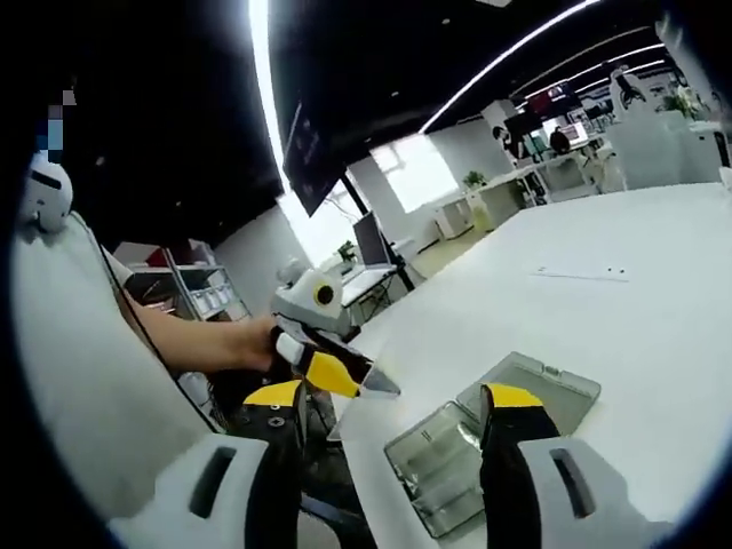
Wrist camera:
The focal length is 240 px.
Please tell me the depth of the bare forearm @ (190, 343) as seen from the camera.
(1) 0.37 metres
(2) 0.24 metres
(2) 0.24 metres

Distance from camera to the point at (563, 349): does it exceed 0.7 metres?
(1) No
(2) Yes
(1) No

Depth to the point at (403, 128), please.
(1) 0.95 metres
(2) 0.45 metres
(3) 2.02 metres
(4) 4.31 metres
(4) 4.31 metres

Compared with the point at (365, 156), is the point at (241, 254) closer to the camera?
(1) Yes
(2) No
(1) Yes

What is the distance between the camera and the point at (451, 432)?
(1) 0.16 metres
(2) 0.28 metres
(3) 0.50 metres
(2) 0.28 metres

Find the distance between the point at (407, 176) and the camera.
(1) 7.79 metres
(2) 4.79 metres
(2) 4.79 metres

How far does the camera sit from the point at (390, 430)?
(1) 0.35 metres
(2) 0.60 metres
(1) 0.35 metres

